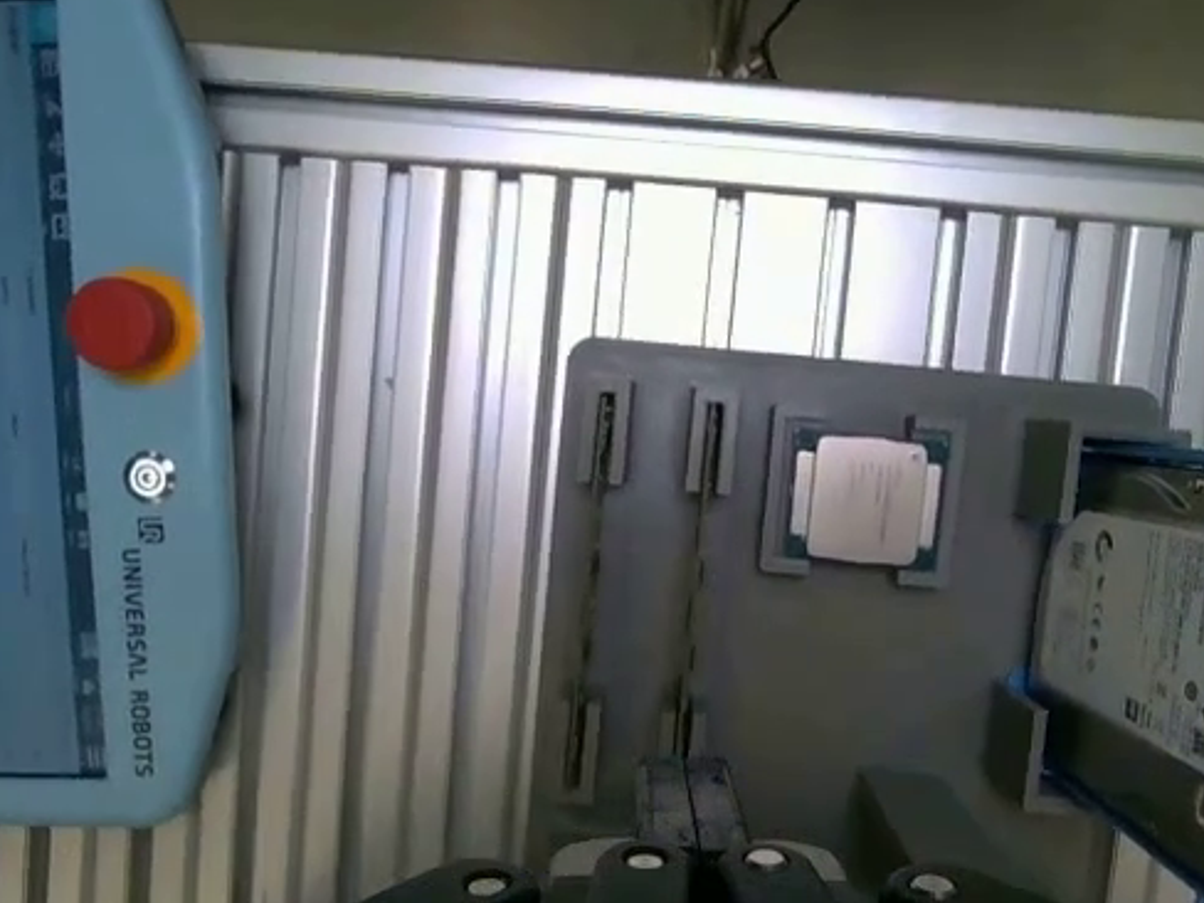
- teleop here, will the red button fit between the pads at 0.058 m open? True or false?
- True.
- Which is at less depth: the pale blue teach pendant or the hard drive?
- The hard drive.
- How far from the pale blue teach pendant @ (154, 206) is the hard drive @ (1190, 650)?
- 0.331 m.
